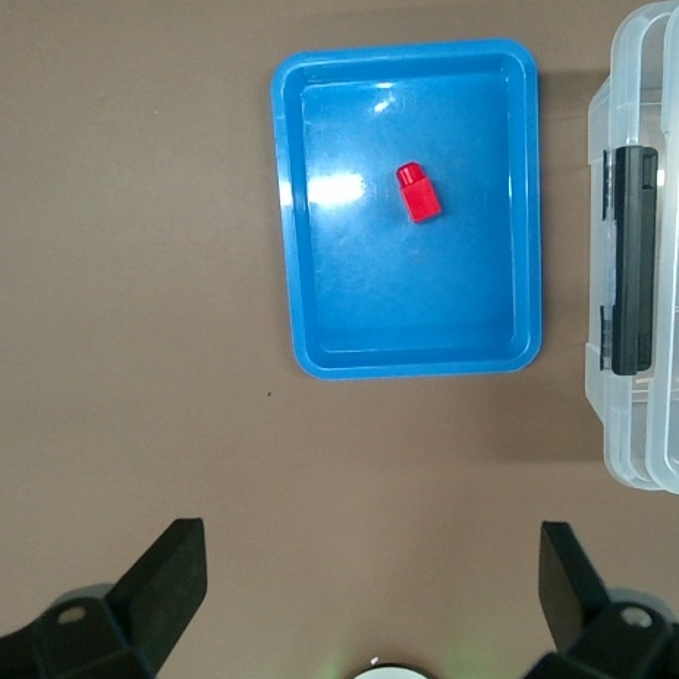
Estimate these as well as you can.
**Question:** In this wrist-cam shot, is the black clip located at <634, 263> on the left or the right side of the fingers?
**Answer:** Relative to my fingers, the black clip located at <634, 263> is on my right.

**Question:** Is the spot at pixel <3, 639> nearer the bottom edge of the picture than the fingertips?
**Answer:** Yes.

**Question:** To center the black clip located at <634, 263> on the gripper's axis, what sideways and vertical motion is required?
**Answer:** The sideways and vertical offset from the gripper's axis to the black clip located at <634, 263> is 18.6 centimetres right and 9.8 centimetres up.

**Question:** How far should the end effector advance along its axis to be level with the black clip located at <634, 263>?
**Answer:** In the pointing direction, the distance still to close between the jaws and the black clip located at <634, 263> is 28.7 centimetres.

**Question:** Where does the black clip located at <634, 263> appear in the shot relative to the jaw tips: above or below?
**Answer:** In the shot, the black clip located at <634, 263> is above the jaw tips.

